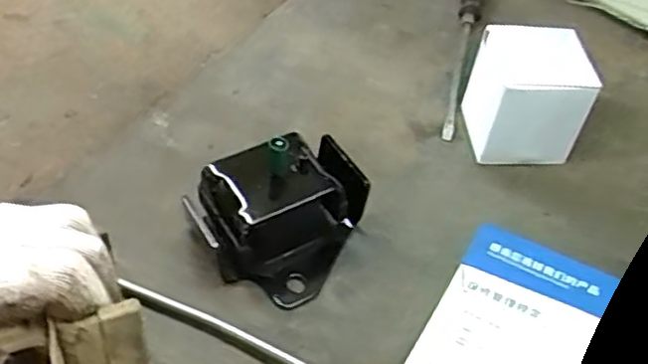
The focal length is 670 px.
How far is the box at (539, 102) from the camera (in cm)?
49.6
